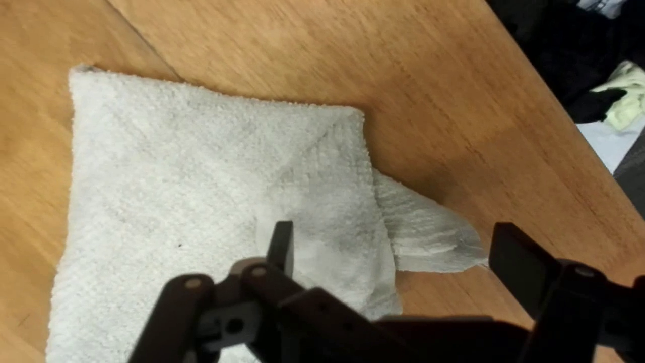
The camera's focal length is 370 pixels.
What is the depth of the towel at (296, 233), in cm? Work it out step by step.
Actual size ≈ 22.8 cm
Edge pixels: (68, 214), (483, 249)
Apparent size = √((483 − 68)² + (249 − 214)²) = 416 px
Depth = focal length × actual size / apparent size = 370 × 22.8 / 416 = 20.3 cm
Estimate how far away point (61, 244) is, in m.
0.245
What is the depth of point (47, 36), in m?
0.204
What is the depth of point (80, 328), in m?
0.221
